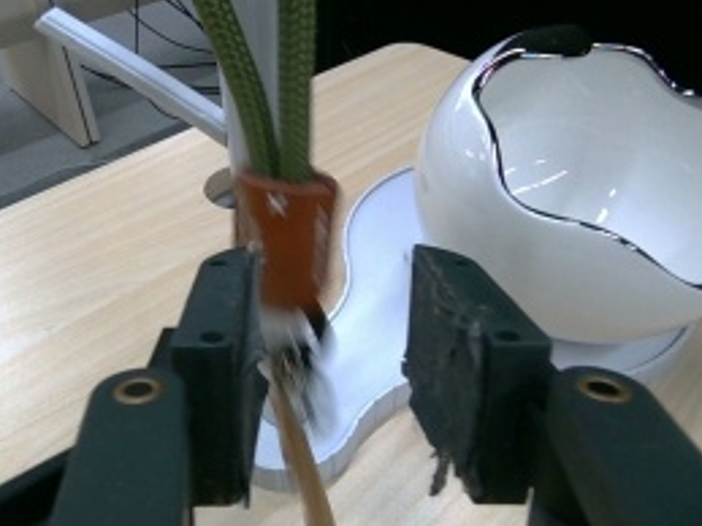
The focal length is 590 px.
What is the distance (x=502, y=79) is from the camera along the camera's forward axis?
242 millimetres

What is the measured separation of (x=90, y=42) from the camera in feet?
0.440

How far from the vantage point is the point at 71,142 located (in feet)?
5.197

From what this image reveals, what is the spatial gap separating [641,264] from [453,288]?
0.136 m

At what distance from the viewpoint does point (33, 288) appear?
0.966 ft

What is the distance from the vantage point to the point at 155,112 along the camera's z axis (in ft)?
5.545

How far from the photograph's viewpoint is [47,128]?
1.637m

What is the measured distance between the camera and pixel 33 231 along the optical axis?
32.9 centimetres

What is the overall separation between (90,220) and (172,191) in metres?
0.053

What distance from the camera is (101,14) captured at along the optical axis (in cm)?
137.6

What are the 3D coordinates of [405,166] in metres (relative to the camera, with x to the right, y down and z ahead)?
(0.034, -0.063, 0.390)

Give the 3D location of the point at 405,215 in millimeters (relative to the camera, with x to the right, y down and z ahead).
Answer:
(28, -26, 324)

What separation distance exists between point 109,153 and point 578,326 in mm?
1543

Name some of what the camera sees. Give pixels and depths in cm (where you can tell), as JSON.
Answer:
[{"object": "blurred brownish strand", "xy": [302, 462]}, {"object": "green lanyard", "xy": [296, 47]}, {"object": "stand", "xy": [372, 283], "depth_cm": 28.8}]

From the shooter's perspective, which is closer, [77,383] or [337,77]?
[77,383]

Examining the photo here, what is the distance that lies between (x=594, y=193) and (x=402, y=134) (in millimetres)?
158

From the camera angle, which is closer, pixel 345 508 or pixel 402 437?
pixel 345 508

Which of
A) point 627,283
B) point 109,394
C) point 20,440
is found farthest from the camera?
point 20,440
